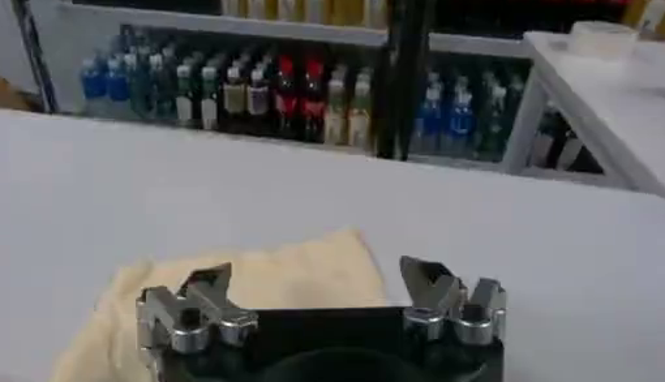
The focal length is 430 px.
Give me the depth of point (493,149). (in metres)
1.165

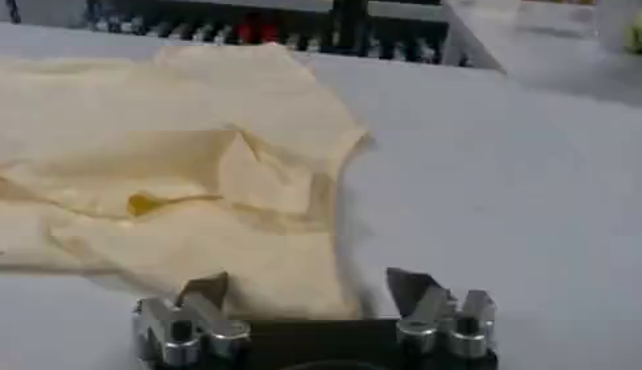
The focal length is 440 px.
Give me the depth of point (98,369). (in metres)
0.182

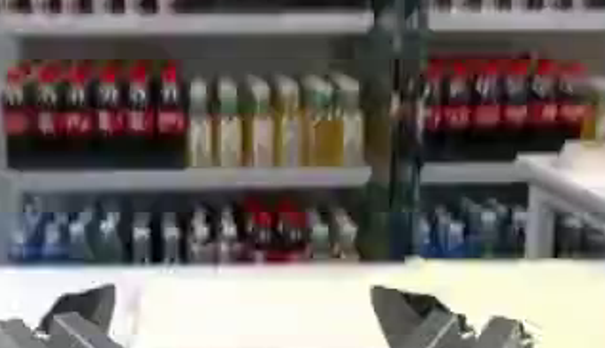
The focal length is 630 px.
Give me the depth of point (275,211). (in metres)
1.572

